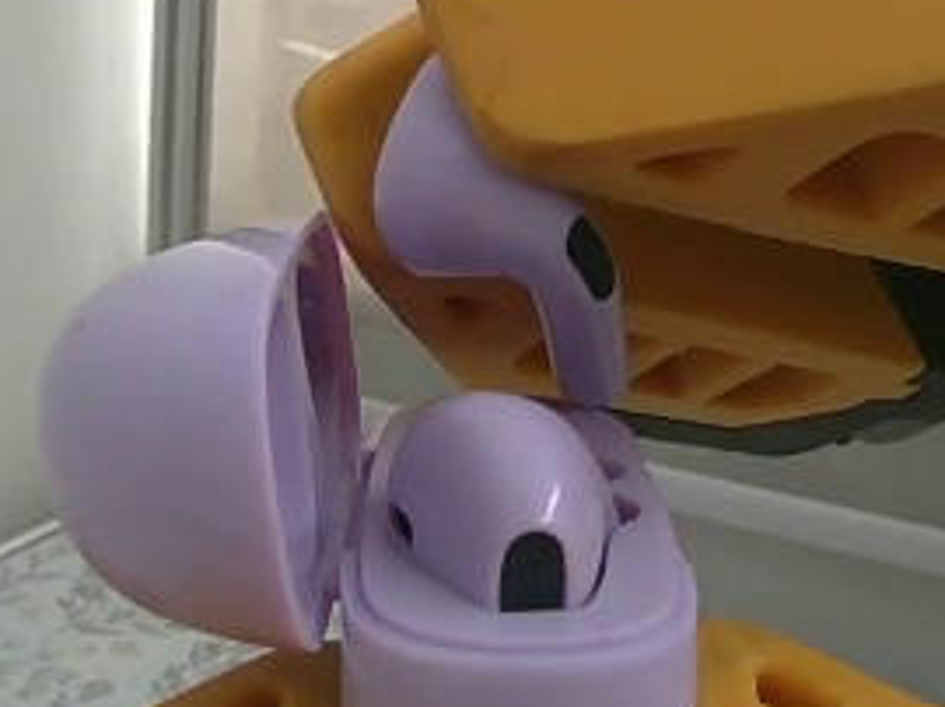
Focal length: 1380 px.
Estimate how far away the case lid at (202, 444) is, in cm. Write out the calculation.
True size ≈ 2.3 cm
Edges: (177, 251), (227, 636)
Size in the image = √((227 − 177)² + (636 − 251)²) = 388 px
Distance from the camera = focal length × true size / size in the image = 1380 × 2.3 / 388 = 8.2 cm
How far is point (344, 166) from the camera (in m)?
0.101
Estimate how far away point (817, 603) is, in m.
0.852
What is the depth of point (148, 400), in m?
0.076
